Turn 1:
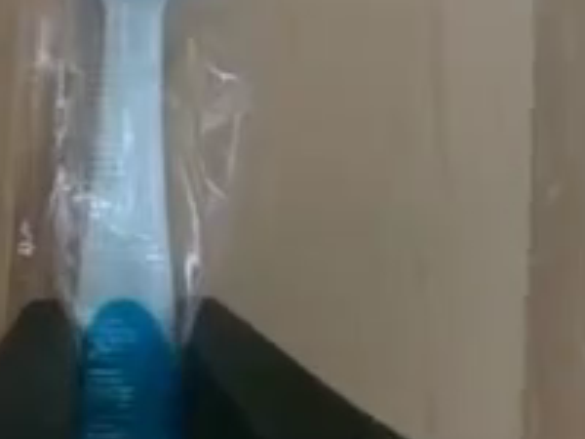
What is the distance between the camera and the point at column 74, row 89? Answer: 0.103 metres.
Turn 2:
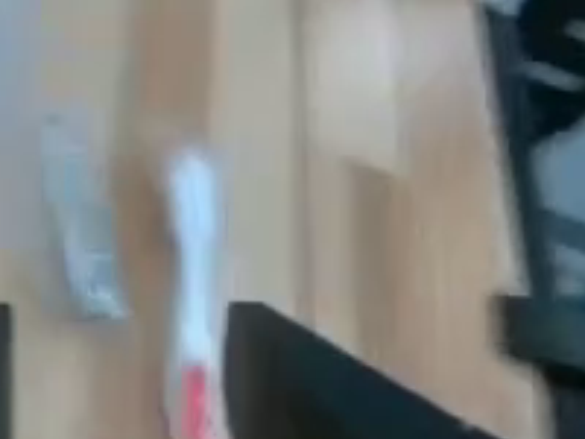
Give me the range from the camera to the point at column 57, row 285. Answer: 0.292 metres.
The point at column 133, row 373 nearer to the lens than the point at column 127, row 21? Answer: Yes.
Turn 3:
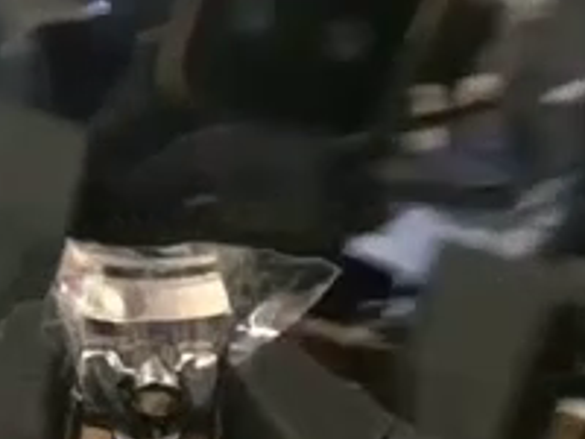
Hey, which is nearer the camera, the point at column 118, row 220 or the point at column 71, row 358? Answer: The point at column 71, row 358.
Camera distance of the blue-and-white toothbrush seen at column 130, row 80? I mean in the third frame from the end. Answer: 0.104 metres.
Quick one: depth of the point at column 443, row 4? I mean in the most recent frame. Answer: 0.184 metres.
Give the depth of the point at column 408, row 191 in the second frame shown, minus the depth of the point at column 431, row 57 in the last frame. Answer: 0.212 metres.
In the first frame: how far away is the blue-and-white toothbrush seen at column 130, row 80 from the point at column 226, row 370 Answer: 0.035 metres.
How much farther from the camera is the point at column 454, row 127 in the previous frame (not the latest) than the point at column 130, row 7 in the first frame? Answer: 0.337 metres.
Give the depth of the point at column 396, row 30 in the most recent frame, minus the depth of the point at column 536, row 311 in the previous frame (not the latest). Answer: -0.218 metres.
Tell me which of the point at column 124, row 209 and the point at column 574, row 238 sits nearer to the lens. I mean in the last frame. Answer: The point at column 124, row 209.
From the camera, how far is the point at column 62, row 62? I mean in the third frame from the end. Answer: 0.103 metres.
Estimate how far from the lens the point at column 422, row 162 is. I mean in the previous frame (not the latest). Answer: 0.417 metres.
